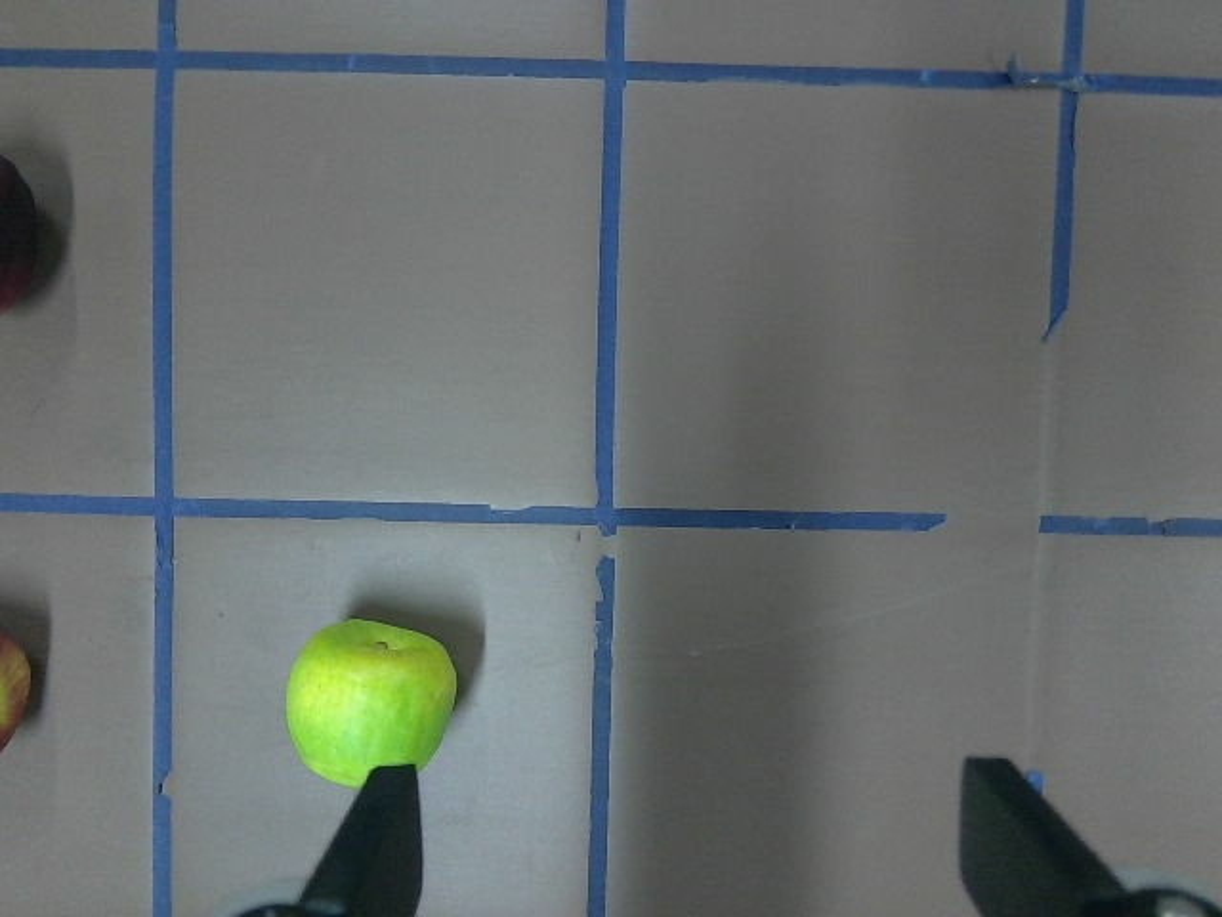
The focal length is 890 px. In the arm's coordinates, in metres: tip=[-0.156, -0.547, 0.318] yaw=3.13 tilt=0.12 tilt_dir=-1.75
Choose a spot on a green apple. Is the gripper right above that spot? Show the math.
Green apple: at (371, 686)
Going straight down, the gripper lands at: (633, 569)
Gap right in the picture: about -0.126 m
Gap up in the picture: about -0.045 m
Picture right, in the arm's axes = (cos(yaw), sin(yaw)) = (cos(3.13), sin(3.13)) = (-1.000, 0.012)
Picture up, in the arm's axes = (-sin(yaw), cos(yaw)) = (-0.012, -1.000)
Move = gap right * picture right + gap up * picture up = -0.126 * (-1.000, 0.012) + (-0.045) * (-0.012, -1.000) = (0.127, 0.043) m
Target = tip + move = (-0.156, -0.547) + (0.127, 0.043) = (-0.029, -0.504) m
Length of the move = sqrt(0.127^2 + 0.043^2) = 0.134 m
Lined up (within 0.02 m)? 0.134 >= 0.02, so no
